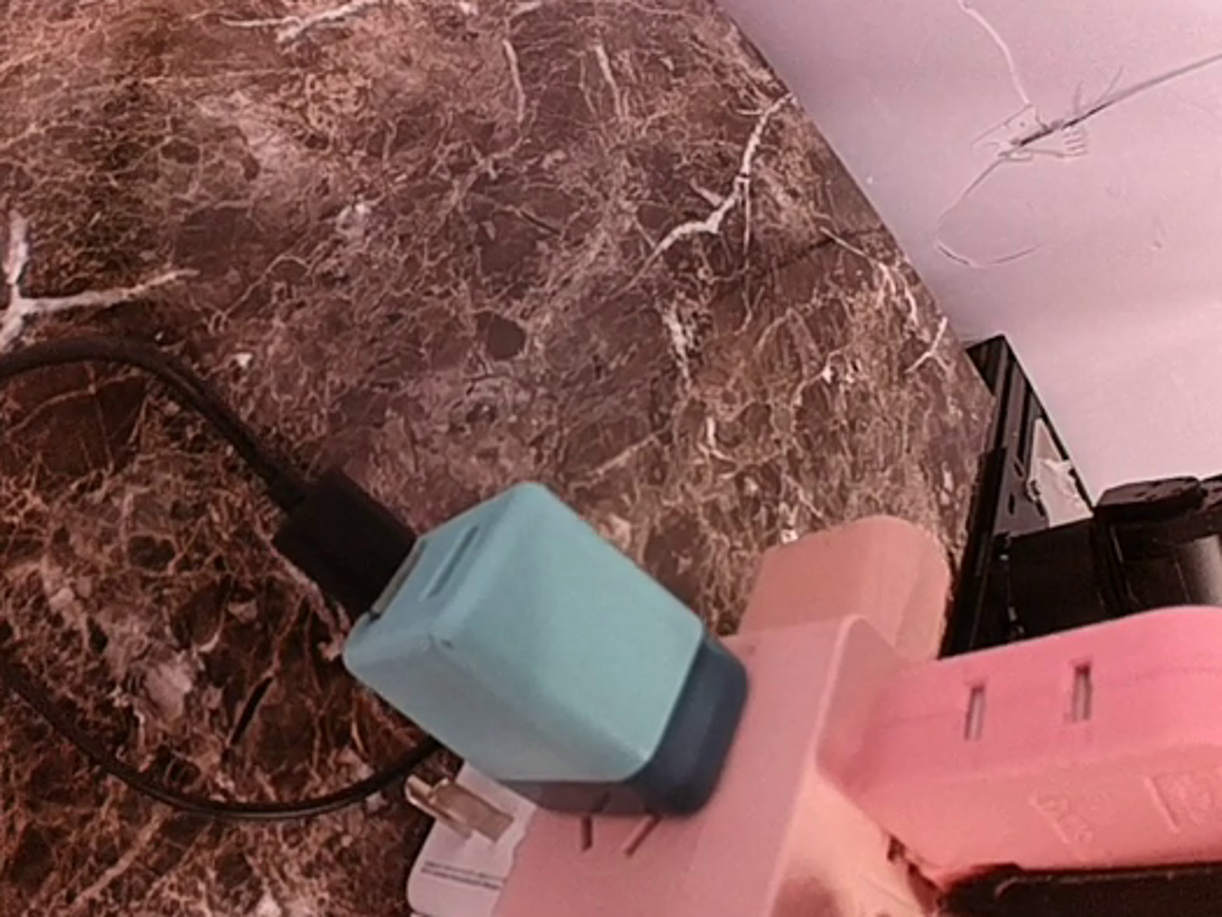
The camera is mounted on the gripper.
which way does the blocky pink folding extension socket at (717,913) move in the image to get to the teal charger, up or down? up
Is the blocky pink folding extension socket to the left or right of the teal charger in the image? right
